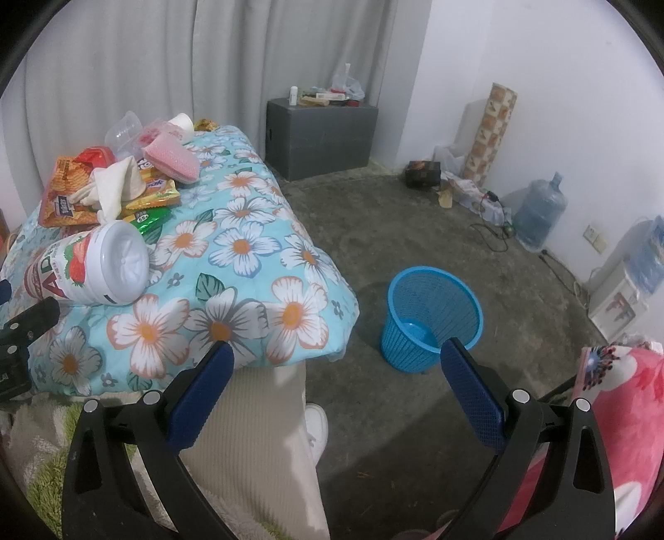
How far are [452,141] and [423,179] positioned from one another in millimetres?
629

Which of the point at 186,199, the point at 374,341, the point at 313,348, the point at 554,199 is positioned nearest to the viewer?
the point at 313,348

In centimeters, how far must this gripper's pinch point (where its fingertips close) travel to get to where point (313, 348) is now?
7.2

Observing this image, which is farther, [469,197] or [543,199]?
[469,197]

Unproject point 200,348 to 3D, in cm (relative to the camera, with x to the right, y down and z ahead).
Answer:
(-10.1, 5.6, 16.1)

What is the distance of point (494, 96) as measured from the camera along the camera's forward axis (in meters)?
1.00

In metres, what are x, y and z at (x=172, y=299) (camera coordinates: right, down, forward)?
(-0.131, 0.022, 0.169)

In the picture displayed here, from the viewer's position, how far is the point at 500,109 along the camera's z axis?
1011 millimetres

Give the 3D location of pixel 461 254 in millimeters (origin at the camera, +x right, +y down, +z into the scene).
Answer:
(537, -78, 1041)

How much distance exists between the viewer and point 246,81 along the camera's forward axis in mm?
910

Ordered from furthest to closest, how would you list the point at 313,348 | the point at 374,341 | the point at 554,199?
the point at 554,199, the point at 374,341, the point at 313,348

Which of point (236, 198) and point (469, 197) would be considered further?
point (469, 197)

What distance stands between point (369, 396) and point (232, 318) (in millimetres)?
539

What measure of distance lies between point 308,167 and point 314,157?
0.06 m

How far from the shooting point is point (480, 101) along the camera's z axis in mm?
1274

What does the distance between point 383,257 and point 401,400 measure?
0.53 metres

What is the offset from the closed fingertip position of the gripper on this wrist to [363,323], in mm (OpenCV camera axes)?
(69, 117, 623)

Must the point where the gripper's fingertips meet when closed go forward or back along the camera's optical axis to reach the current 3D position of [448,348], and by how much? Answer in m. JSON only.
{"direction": "back", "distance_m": 0.033}

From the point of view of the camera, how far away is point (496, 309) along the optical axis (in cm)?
85.3

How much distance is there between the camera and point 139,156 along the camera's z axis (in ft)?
0.86

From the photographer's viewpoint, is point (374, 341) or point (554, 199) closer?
point (374, 341)

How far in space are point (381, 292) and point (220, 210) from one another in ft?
2.16

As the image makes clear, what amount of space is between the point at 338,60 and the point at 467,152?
1077mm

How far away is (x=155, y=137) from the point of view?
10.06 inches

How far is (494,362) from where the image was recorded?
0.70 metres

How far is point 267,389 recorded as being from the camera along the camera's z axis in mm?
209

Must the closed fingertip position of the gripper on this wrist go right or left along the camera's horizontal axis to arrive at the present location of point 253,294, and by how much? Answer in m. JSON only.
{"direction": "left", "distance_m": 0.068}
